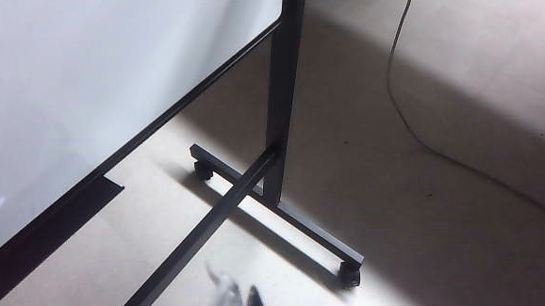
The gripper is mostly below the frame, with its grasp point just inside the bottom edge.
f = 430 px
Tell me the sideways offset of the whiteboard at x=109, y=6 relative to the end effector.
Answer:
left by 0.127 m
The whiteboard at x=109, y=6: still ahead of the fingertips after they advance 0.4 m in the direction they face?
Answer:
no
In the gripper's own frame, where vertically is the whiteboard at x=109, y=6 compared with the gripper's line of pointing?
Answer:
up by 0.004 m
